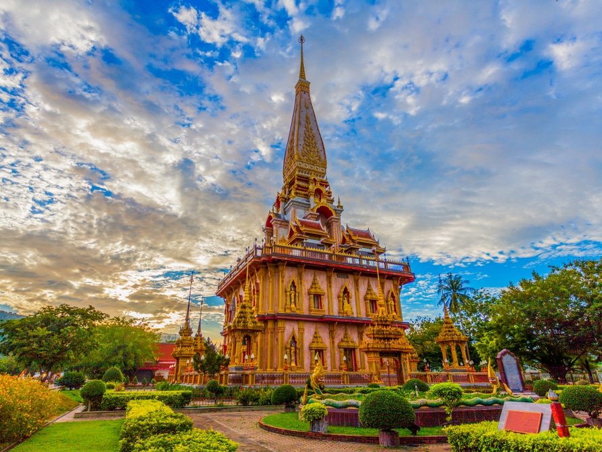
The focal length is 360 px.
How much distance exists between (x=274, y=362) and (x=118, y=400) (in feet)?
37.3

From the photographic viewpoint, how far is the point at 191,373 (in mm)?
24648

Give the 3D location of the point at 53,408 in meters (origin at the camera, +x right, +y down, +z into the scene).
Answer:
(-7.96, 5.86, 11.33)

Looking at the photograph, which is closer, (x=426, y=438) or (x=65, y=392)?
(x=426, y=438)

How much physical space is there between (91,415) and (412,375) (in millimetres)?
17455

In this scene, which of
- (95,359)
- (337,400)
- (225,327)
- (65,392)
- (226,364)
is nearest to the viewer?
(337,400)

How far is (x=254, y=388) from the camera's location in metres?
19.0

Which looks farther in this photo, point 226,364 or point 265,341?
point 265,341

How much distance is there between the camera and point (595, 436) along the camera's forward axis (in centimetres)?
504

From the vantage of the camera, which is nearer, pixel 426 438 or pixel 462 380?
pixel 426 438

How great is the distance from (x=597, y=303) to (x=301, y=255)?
67.8 ft

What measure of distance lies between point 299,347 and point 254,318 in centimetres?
448

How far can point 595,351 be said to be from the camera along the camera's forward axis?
26.8m

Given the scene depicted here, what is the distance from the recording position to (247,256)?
93.5ft

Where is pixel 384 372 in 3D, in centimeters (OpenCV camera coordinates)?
(585, 1023, 2503)

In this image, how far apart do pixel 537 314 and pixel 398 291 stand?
10311 millimetres

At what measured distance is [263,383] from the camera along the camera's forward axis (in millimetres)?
19942

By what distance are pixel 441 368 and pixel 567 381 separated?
1182 centimetres

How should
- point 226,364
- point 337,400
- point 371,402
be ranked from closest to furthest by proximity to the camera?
point 371,402, point 337,400, point 226,364

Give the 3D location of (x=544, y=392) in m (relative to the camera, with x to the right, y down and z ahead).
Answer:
(11.15, 7.64, 16.54)

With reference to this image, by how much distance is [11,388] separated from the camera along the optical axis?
30.8 feet

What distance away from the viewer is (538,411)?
19.9 feet

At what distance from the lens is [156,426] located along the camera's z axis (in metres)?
6.57
